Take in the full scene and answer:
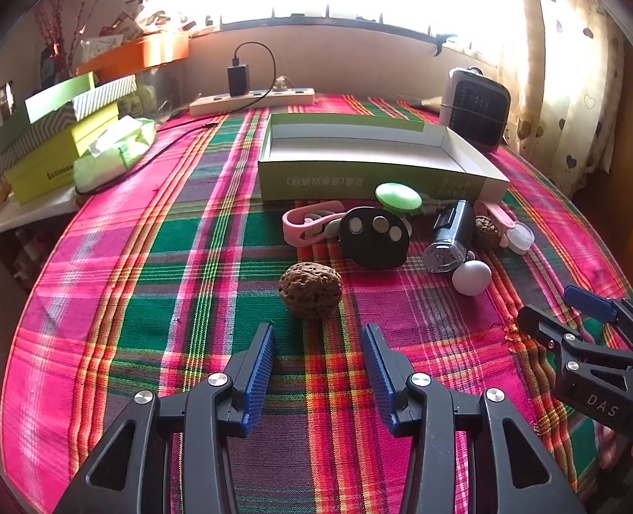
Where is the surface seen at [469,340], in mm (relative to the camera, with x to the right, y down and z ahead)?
(89, 48, 124)

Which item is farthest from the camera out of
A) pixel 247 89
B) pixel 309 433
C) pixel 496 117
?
pixel 247 89

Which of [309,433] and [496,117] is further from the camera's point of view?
[496,117]

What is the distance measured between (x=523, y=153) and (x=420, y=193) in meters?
0.512

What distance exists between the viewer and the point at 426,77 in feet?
1.761

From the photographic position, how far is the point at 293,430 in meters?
0.094

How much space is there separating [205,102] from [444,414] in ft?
1.852

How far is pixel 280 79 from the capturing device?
438mm

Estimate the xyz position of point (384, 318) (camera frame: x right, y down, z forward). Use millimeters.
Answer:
(38, 34, 135)

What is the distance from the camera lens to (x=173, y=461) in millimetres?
76

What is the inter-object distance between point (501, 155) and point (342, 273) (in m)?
0.442

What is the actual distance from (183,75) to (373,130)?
1.850 ft

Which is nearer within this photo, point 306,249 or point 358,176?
point 306,249

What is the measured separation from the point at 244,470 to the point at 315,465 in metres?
0.031

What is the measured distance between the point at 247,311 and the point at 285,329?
24mm

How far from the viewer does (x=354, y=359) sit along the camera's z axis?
118mm

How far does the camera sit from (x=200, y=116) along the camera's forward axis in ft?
1.355

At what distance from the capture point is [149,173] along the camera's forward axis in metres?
0.251

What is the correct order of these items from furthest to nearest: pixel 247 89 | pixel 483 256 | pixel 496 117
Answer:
pixel 247 89
pixel 496 117
pixel 483 256

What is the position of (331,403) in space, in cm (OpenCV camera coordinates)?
(0.7, 6.7, 10.3)

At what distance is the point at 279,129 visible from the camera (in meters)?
0.288

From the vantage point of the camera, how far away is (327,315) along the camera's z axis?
0.131 metres
